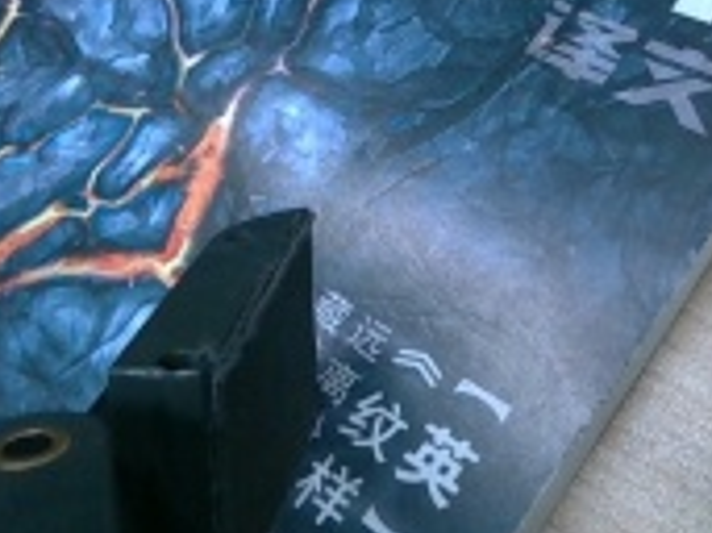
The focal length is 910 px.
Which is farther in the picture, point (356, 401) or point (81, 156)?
point (81, 156)

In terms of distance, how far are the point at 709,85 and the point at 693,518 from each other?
0.054 m

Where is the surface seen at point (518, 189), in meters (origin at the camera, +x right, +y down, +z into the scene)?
(0.021, -0.010, 0.115)

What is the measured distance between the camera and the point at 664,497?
104 mm

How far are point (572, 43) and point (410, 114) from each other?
2.5 centimetres

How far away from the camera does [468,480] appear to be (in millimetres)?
103

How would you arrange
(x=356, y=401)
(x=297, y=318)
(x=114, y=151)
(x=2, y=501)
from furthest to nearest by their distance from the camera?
(x=114, y=151) → (x=356, y=401) → (x=297, y=318) → (x=2, y=501)

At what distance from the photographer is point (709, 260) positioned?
0.113 meters

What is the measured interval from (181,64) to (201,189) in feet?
0.075

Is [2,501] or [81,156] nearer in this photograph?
[2,501]

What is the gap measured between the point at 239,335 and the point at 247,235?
1.9 centimetres

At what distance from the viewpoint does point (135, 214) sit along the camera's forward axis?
0.130 metres

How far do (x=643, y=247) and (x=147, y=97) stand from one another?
7.6 centimetres

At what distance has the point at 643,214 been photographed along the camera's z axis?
4.29 inches

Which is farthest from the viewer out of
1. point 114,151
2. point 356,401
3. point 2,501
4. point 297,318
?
point 114,151

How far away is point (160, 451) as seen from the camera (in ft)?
0.235

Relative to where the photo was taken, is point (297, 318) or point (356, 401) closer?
point (297, 318)

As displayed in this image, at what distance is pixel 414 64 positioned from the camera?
128 mm

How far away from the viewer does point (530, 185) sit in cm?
11.5

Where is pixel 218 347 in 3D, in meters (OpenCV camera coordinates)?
(-0.010, 0.006, 0.073)

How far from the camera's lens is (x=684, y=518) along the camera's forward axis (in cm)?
10.3

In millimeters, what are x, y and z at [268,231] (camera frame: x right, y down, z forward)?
(-8, -4, 93)
